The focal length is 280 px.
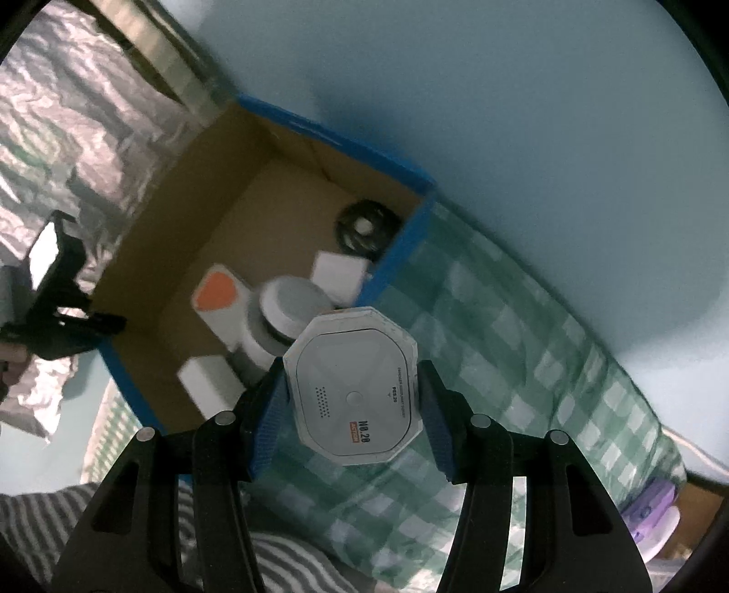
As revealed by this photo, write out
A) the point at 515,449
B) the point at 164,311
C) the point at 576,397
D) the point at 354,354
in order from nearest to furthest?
the point at 515,449
the point at 354,354
the point at 576,397
the point at 164,311

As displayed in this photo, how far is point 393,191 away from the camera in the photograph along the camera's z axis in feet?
0.705

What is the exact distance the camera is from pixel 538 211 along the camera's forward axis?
7.08 inches

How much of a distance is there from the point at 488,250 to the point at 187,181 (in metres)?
0.318

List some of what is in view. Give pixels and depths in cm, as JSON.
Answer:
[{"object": "box", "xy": [397, 164], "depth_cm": 17.4}, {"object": "cloth", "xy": [524, 365], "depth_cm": 23.7}]

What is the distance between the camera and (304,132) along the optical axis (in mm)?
211

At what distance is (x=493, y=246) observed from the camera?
260mm

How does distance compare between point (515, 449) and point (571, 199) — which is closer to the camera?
point (515, 449)

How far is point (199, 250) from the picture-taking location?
0.309m

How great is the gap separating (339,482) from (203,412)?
0.156 metres

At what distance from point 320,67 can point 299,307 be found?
223 millimetres

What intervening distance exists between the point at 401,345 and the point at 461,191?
0.650 feet

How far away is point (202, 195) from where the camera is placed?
0.265 metres

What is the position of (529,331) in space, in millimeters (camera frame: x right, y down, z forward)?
(175, 36, 241)

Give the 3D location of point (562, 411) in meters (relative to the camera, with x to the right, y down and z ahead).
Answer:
(0.221, 0.124, 0.220)

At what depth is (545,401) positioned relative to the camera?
0.227 metres

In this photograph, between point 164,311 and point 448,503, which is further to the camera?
point 164,311

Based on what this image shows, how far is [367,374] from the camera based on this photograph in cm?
10.5
